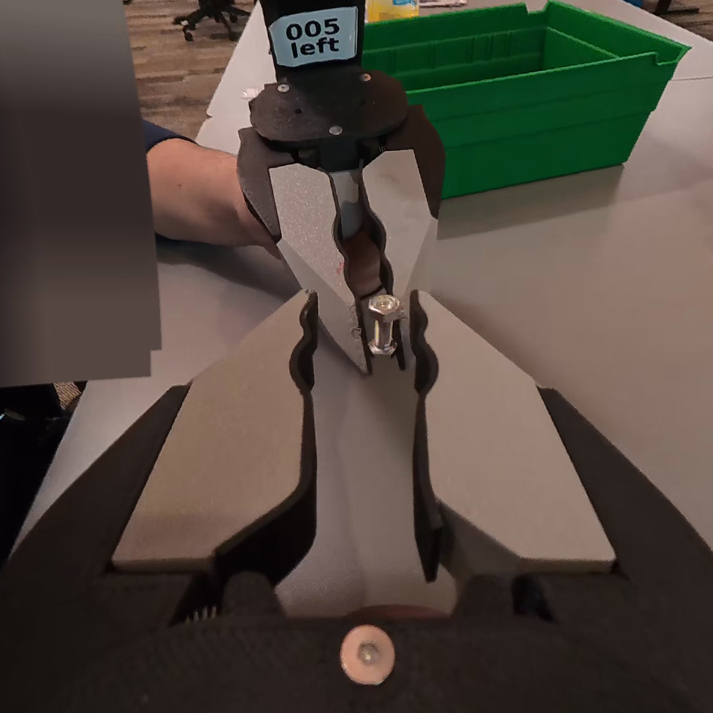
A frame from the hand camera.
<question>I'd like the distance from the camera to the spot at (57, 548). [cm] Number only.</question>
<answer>6.6</answer>
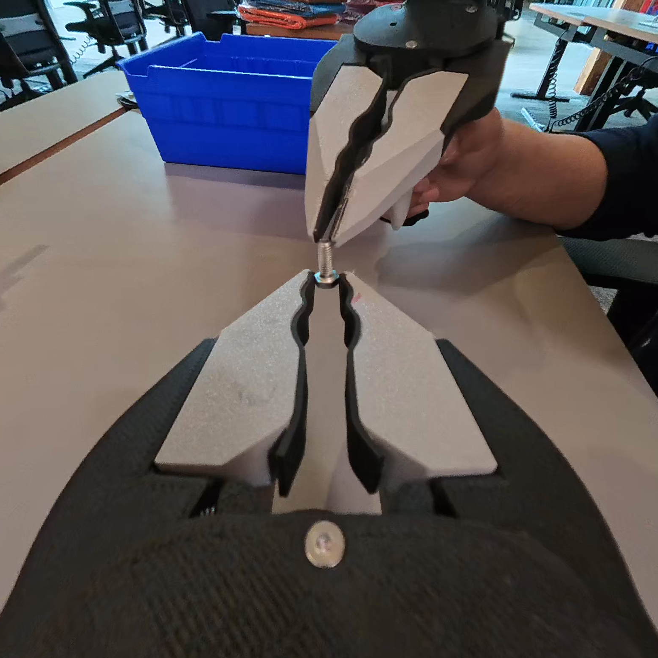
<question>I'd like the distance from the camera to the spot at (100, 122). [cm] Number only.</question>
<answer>49.2</answer>
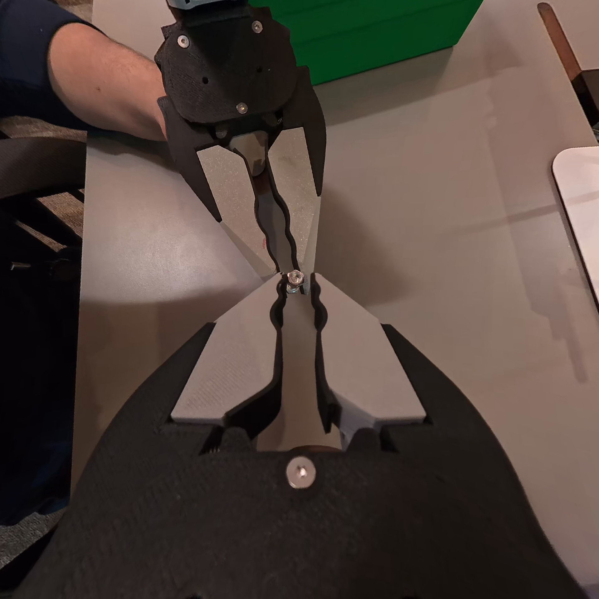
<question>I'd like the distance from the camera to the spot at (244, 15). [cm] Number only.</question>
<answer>13.6</answer>
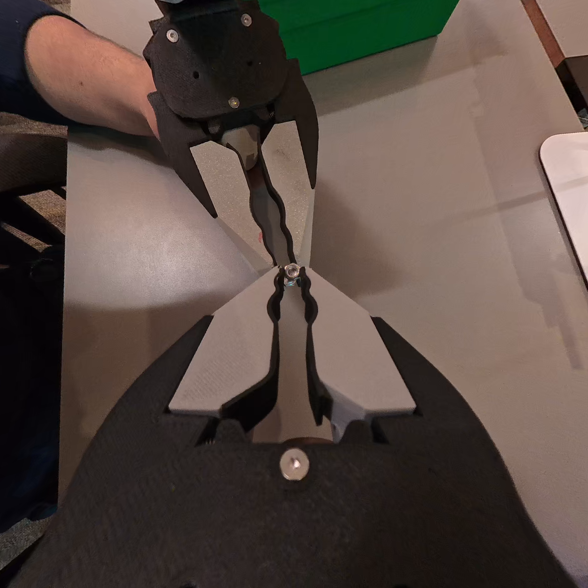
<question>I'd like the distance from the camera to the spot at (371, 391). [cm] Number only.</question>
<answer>6.9</answer>
